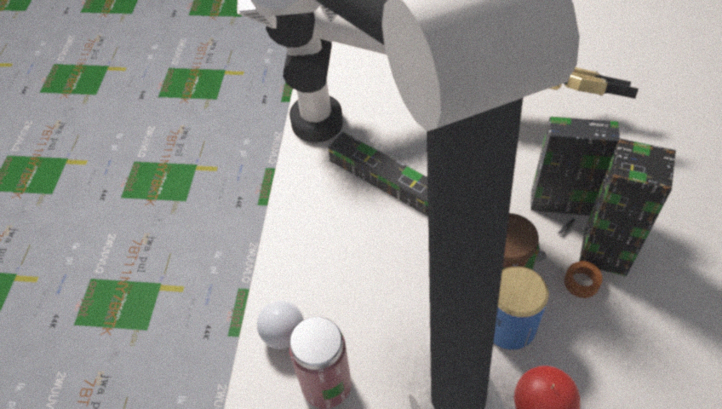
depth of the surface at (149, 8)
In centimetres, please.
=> roughly 246.3 cm
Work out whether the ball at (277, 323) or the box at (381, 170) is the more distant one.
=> the box
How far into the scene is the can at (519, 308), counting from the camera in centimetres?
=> roughly 88.2 cm
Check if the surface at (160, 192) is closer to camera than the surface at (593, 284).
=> no
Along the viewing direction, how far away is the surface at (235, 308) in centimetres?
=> roughly 175.1 cm
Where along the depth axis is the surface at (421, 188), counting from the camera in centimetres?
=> roughly 108.9 cm
